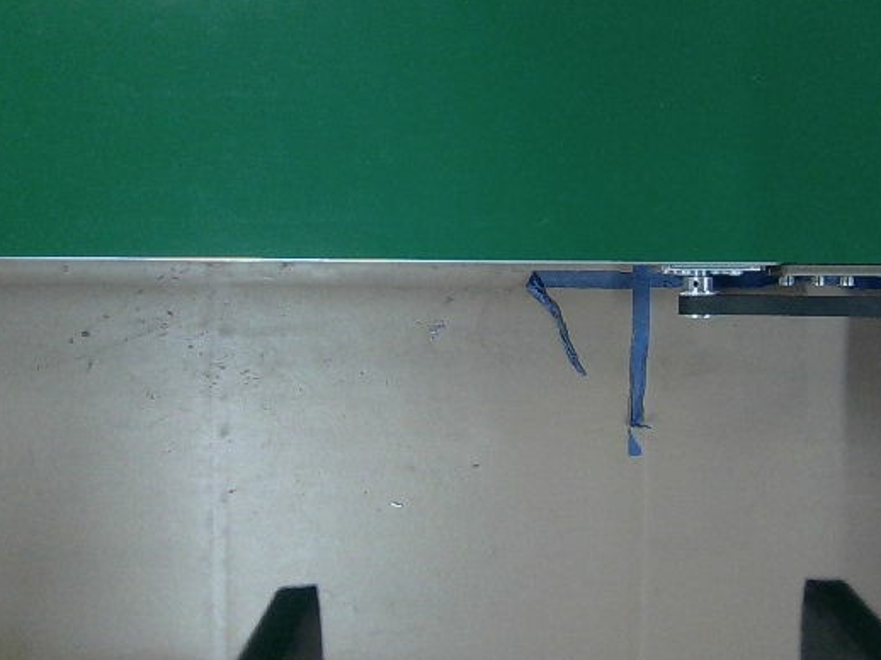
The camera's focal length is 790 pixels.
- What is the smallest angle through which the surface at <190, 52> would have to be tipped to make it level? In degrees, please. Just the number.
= 1
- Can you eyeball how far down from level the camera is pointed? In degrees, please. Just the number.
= 81
